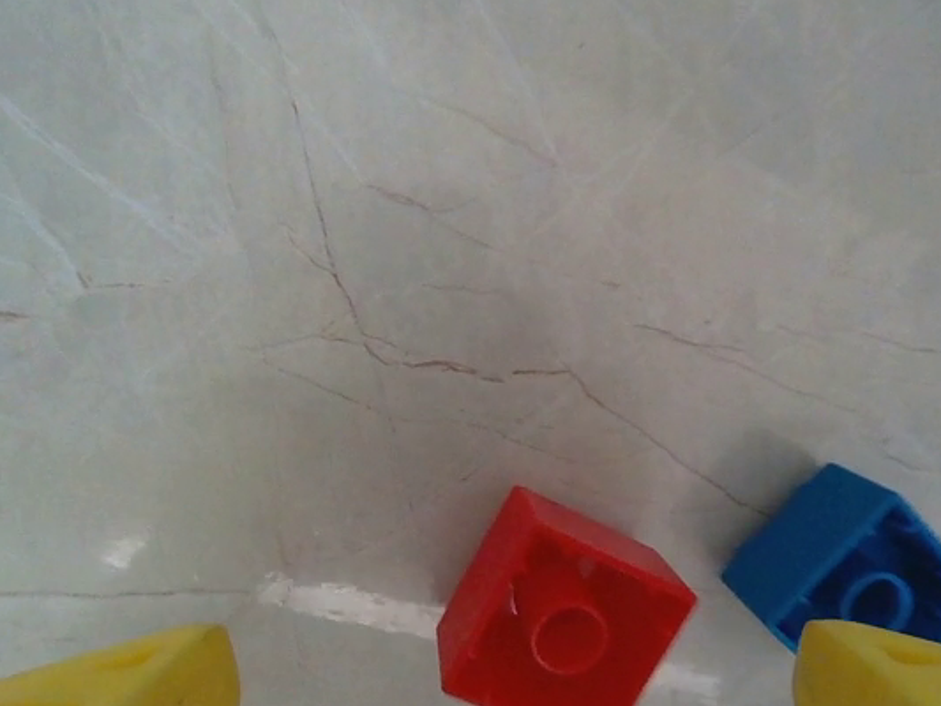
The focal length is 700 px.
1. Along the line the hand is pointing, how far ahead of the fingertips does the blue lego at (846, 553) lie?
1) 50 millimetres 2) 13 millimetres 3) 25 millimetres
3) 25 millimetres
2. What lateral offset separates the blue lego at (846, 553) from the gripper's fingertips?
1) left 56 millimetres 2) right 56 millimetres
2) right 56 millimetres
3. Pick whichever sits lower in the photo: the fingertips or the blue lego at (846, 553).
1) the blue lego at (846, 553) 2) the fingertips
2) the fingertips
